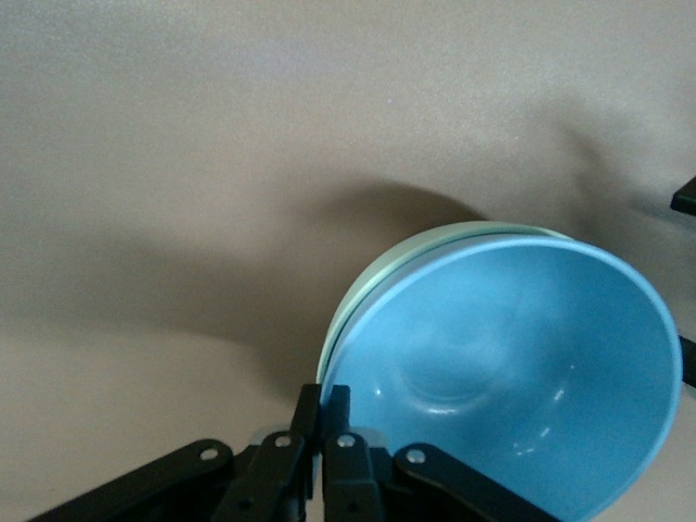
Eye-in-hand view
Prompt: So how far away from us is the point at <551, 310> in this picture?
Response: 18.1 centimeters

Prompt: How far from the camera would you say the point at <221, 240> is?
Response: 19.0 centimeters

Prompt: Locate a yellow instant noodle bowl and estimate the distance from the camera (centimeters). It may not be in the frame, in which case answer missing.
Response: missing

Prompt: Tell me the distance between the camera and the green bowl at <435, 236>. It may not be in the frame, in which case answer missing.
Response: 16.0 centimeters

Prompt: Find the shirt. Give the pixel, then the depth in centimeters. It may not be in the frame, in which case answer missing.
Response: missing

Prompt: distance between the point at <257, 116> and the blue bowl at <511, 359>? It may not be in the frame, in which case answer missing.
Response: 15.7 centimeters

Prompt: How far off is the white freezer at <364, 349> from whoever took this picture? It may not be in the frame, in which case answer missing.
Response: missing

